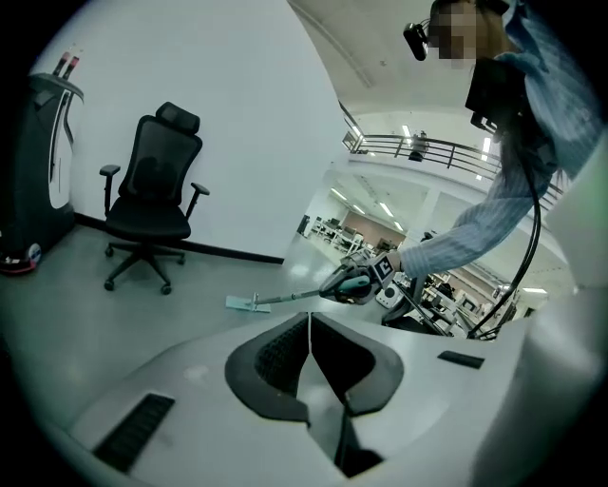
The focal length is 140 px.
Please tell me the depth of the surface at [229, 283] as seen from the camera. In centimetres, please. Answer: Approximately 115.5cm
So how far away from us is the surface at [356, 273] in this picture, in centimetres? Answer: Approximately 34.5cm
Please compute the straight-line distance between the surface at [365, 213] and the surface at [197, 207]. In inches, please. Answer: Approximately 213.9in
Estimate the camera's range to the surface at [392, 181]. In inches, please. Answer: Approximately 111.2in
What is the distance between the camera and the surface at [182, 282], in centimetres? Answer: Approximately 85.7cm
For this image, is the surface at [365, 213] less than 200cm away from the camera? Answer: No
